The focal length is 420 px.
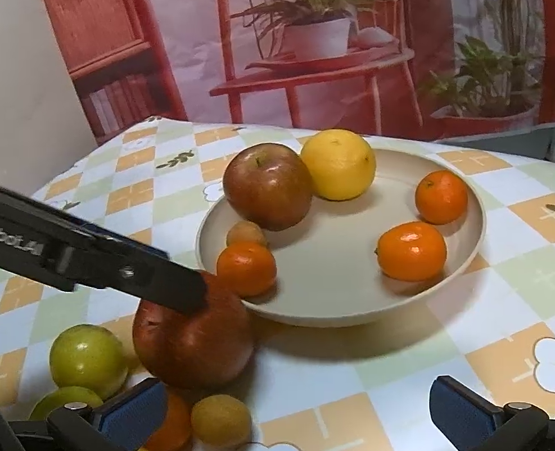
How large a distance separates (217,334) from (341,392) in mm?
70

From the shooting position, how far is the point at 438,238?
229mm

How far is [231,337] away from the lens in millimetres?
184

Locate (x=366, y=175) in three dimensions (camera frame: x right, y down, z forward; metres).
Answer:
(0.065, -0.038, 0.305)

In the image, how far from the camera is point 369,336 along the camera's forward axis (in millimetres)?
222

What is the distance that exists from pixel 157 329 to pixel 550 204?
29.9 centimetres

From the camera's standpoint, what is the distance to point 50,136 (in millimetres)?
1125

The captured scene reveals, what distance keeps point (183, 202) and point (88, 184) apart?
18.8 cm

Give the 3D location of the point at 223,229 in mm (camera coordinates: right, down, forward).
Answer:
(-40, 2, 312)

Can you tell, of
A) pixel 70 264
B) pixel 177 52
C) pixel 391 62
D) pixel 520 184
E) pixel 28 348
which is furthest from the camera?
pixel 391 62

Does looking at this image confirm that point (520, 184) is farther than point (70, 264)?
Yes

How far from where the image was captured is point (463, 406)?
0.338 ft

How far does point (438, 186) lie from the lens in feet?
0.879

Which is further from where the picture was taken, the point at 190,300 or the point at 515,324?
the point at 515,324

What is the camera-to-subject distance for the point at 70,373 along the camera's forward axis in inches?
7.74

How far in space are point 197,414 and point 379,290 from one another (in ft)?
0.420

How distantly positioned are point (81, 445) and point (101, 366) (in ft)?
0.499

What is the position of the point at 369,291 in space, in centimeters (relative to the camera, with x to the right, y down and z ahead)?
(5.5, 3.9, 24.5)

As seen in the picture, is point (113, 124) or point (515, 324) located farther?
point (113, 124)

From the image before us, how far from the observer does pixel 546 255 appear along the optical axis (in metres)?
0.240

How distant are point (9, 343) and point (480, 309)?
34.5cm

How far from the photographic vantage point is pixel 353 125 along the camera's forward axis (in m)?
0.957

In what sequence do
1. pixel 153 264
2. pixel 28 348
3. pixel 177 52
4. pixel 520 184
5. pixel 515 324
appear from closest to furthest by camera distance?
pixel 153 264
pixel 515 324
pixel 28 348
pixel 520 184
pixel 177 52
